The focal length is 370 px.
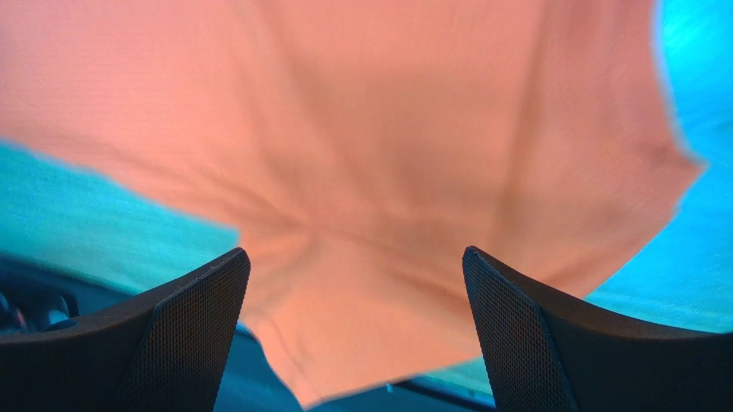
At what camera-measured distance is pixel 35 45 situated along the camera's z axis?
26.7cm

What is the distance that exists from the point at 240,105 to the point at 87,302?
0.876 feet

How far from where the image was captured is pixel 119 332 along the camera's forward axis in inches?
2.89

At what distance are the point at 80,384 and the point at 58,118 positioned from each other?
0.306 metres

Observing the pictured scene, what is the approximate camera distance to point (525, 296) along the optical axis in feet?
0.302

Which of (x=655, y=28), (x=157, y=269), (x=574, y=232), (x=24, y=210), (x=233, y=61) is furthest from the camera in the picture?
(x=24, y=210)

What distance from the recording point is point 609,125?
0.589ft

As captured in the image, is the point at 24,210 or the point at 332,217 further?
the point at 24,210

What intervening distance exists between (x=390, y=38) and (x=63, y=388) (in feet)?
0.625

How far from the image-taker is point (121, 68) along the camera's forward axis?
9.91 inches

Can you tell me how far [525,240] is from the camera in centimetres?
21.0

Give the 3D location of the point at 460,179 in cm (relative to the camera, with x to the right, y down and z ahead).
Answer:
(5.2, -1.6, 20.9)

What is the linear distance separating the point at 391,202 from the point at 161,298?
15.1cm

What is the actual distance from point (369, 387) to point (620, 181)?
21.8cm

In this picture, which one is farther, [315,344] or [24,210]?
[24,210]

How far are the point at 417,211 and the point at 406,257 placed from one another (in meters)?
0.032

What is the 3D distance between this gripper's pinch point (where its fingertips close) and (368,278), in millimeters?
104

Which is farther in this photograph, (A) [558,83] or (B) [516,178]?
(B) [516,178]

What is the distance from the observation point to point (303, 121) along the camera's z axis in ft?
0.741

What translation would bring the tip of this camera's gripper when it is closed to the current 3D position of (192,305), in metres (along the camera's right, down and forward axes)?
(-0.043, 0.007, -0.047)

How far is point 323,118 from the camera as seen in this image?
221 mm

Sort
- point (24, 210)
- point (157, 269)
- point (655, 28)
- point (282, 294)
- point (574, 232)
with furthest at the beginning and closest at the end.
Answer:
point (24, 210)
point (157, 269)
point (282, 294)
point (574, 232)
point (655, 28)

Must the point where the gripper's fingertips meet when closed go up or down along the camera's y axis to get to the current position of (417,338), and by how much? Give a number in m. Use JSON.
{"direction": "down", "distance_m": 0.069}

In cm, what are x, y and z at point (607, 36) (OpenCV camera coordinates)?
(10.9, -7.8, 16.8)

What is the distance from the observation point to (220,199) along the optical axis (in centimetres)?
26.3

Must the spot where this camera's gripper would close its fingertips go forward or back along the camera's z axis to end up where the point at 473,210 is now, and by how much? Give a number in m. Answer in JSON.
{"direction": "forward", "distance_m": 0.064}

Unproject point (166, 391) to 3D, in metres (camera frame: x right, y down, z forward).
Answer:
(-0.049, 0.045, 0.090)
